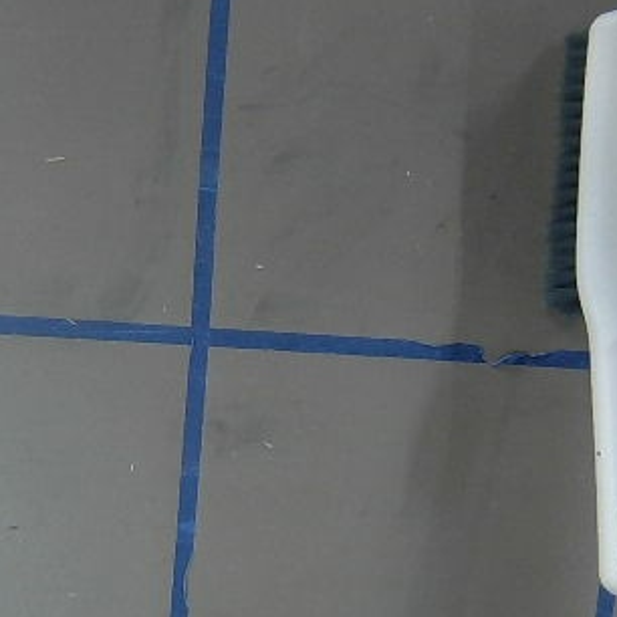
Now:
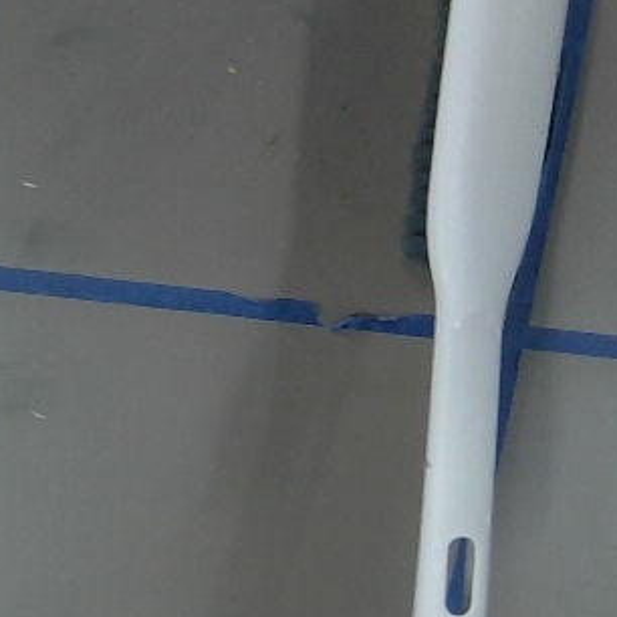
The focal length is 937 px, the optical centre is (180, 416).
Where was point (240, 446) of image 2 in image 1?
[428, 462]
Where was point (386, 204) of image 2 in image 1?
[530, 266]
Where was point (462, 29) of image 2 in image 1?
[590, 133]
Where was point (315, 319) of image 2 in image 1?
[481, 358]
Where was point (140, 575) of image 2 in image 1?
[351, 574]
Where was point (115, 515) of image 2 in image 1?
[330, 523]
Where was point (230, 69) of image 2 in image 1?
[408, 173]
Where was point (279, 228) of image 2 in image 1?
[449, 289]
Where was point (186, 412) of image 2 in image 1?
[384, 436]
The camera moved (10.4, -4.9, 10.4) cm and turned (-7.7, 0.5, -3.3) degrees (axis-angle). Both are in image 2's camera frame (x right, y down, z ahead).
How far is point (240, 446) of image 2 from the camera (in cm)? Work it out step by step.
In image 1: (428, 462)
Lens distortion: small
With the camera's turn undone = (428, 462) rotated by (7.7, -0.5, 3.3) degrees = (420, 350)
Parallax in x = 420 - 240 = 180 px
Pixels from centre = 420 - 180 = 240 px
Depth = (focal length · move right - pixels from centre · move ahead) / parallax = (937 · 10.4 - 240 · 10.4) / 180 = (9744.8 - 2496) / 180 = 7248.8 / 180 = 40.3 cm
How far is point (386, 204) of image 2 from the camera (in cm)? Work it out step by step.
In image 1: (530, 266)
Lens distortion: small
With the camera's turn undone = (530, 266) rotated by (7.7, -0.5, 3.3) degrees = (543, 155)
Parallax in x = 543 - 386 = 157 px
Pixels from centre = 543 - 180 = 363 px
Depth = (focal length · move right - pixels from centre · move ahead) / parallax = (937 · 10.4 - 363 · 10.4) / 157 = (9744.8 - 3775.2) / 157 = 5969.6 / 157 = 38.0 cm
